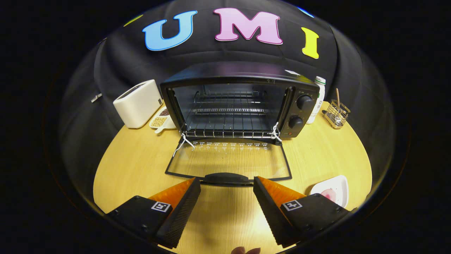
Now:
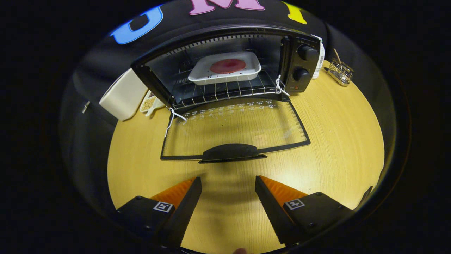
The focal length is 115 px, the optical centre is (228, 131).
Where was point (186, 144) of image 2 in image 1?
[189, 167]
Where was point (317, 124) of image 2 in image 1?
[302, 165]
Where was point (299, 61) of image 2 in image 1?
[296, 110]
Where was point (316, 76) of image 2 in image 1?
[311, 121]
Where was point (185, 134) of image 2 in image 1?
[189, 158]
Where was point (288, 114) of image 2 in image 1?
[278, 156]
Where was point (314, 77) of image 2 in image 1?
[309, 122]
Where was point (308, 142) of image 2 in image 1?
[291, 177]
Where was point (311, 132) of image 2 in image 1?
[295, 171]
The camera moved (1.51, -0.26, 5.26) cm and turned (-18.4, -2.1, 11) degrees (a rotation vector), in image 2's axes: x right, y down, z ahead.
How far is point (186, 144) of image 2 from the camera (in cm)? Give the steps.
Same point in image 1: (189, 167)
Lens distortion: too large to triangulate
Depth ≈ 25.6 cm
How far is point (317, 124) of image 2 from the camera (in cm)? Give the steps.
Same point in image 1: (302, 165)
Lens distortion: too large to triangulate
Depth ≈ 21.6 cm
